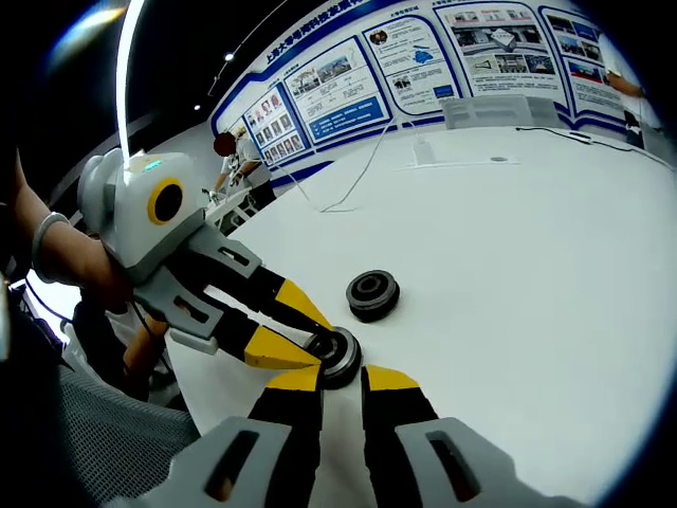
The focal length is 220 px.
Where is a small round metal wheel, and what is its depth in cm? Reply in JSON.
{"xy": [372, 293], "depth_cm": 17.1}
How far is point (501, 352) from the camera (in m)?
0.106
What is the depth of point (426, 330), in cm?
14.7
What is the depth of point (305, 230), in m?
0.394
